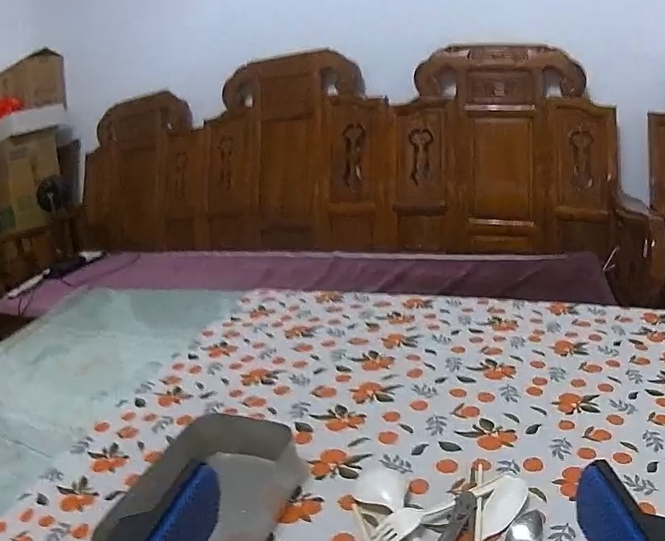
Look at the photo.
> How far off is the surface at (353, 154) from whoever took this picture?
Around 1.56 metres
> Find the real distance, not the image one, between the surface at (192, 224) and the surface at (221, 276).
Around 0.45 metres
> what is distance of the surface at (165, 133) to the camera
Around 1.84 metres
